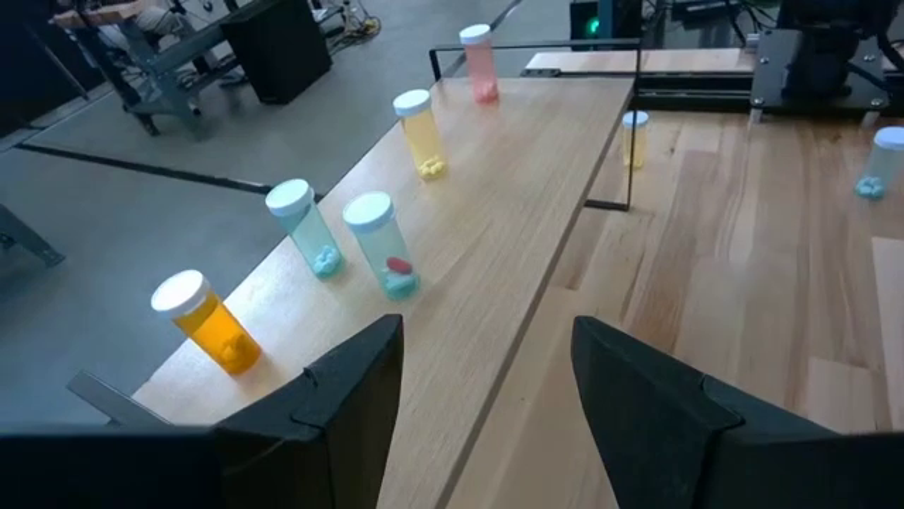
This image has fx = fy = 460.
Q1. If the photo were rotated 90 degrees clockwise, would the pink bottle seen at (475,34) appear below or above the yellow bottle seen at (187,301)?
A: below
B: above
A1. A

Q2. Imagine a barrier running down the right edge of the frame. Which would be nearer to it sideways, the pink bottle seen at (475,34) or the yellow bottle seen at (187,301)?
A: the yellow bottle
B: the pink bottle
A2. B

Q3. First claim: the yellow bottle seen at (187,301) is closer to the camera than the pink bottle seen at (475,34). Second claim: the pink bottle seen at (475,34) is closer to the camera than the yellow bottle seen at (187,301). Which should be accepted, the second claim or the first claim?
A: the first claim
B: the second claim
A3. A

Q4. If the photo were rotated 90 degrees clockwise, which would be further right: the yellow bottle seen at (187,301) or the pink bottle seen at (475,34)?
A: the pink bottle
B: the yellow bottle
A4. A

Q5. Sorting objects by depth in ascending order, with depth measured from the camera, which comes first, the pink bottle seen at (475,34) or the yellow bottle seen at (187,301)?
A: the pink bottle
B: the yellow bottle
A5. B

